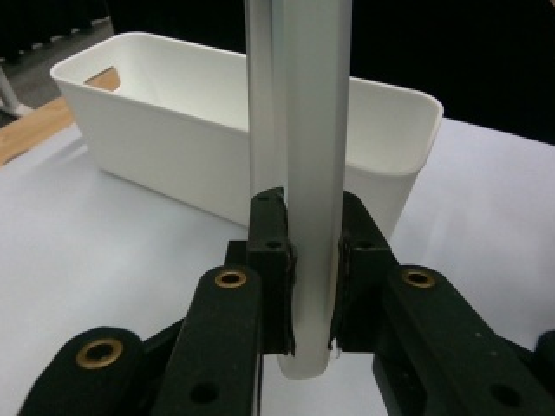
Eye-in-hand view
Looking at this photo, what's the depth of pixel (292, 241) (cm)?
7.9
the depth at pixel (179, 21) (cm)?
119.2
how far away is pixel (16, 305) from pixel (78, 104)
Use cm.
14.9
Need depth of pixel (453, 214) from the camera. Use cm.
31.2
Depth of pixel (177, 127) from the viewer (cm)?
24.7
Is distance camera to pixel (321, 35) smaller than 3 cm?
No
